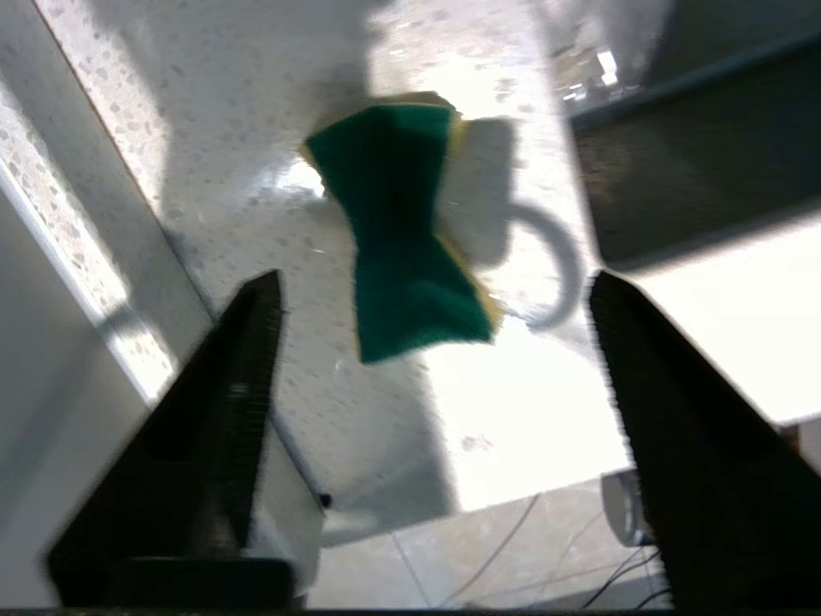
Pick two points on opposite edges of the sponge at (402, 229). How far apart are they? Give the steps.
Actual size ≈ 9.3 cm
Endpoints: (376, 101), (426, 347)
Size in the image = sqrt((426 - 376)^2 + (347 - 101)^2) = 251 px
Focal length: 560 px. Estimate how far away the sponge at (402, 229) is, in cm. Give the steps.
Depth = focal length * actual size / size in the image = 560 * 9.3 / 251 = 20.7 cm
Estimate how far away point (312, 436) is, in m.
0.263
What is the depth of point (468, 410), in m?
0.255
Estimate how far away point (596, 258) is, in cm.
22.6
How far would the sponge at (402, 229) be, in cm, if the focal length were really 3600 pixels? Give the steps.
Depth = focal length * actual size / size in the image = 3600 * 9.3 / 251 = 133.4 cm
